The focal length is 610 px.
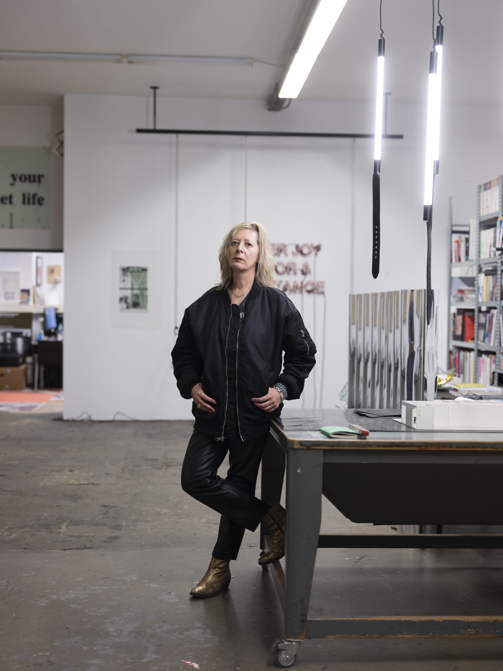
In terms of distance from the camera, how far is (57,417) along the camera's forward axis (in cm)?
697

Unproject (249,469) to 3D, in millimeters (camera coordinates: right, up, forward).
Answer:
(-8, -550, 2488)

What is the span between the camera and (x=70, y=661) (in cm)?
202

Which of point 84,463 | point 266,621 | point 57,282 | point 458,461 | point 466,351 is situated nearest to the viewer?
point 458,461

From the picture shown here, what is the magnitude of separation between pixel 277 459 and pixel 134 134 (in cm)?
515

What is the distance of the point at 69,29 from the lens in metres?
5.16

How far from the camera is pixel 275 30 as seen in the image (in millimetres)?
5157

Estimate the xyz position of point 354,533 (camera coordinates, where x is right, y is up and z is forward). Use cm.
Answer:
(56, -108, 331)

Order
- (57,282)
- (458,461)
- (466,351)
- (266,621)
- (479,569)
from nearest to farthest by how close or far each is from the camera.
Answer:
(458,461), (266,621), (479,569), (466,351), (57,282)

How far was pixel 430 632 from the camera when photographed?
200cm

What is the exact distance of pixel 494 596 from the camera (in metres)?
2.58

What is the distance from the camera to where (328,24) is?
14.6 ft

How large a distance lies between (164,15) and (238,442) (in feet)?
12.9

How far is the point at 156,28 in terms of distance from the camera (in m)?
5.12

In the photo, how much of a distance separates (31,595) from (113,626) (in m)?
0.47

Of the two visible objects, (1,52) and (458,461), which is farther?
(1,52)

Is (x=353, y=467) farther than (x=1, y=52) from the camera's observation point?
No

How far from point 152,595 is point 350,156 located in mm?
5594

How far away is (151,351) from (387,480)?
489 cm

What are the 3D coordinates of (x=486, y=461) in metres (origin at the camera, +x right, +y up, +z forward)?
(0.76, -0.41, 1.95)

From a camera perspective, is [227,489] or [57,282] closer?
[227,489]

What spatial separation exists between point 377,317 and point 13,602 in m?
2.01

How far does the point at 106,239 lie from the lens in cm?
682
